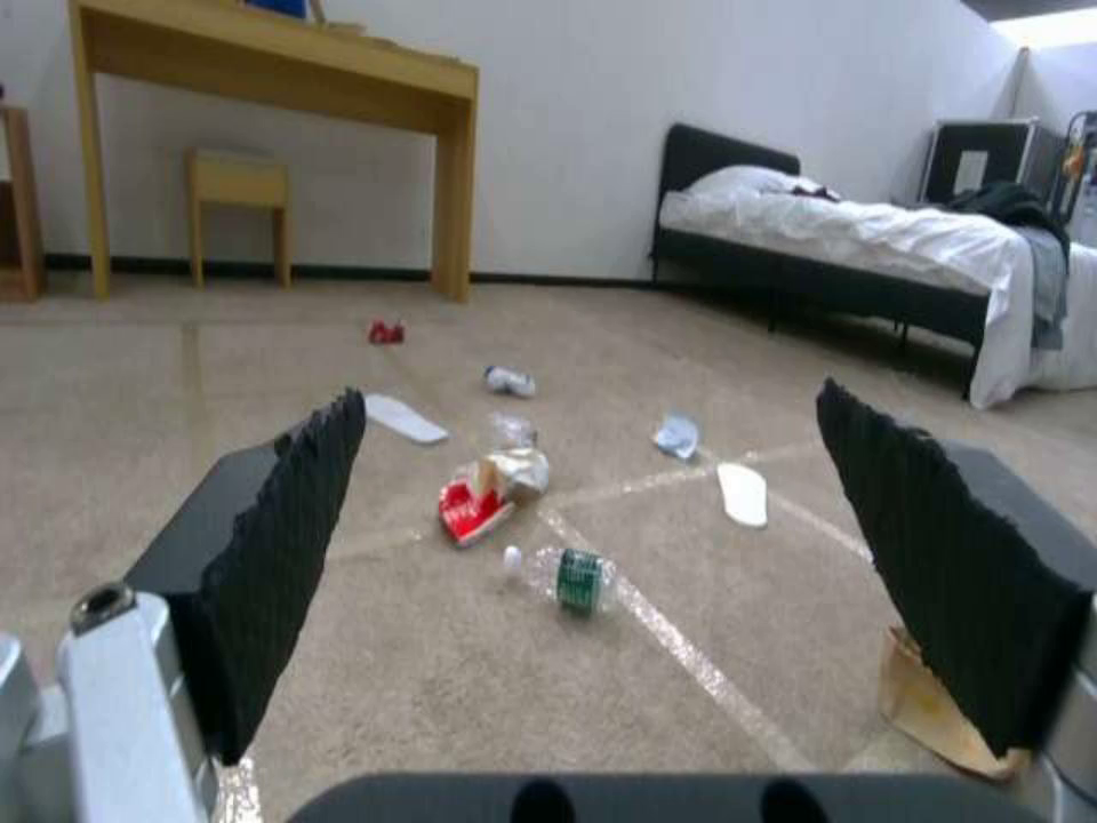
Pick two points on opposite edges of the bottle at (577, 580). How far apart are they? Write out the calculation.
Physical size ≈ 18.3 cm
Edge pixels: (506, 550), (618, 597)
Size in pixels = √((618 - 506)² + (597 - 550)²) = 121 px
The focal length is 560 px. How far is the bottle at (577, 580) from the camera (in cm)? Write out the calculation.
Depth = focal length × physical size / size in pixels = 560 × 18.3 / 121 = 84.7 cm
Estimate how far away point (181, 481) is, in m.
0.993
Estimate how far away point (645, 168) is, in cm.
364.3
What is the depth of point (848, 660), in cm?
81.0
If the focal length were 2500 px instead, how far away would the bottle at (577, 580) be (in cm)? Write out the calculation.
Depth = focal length × physical size / size in pixels = 2500 × 18.3 / 121 = 378.1 cm
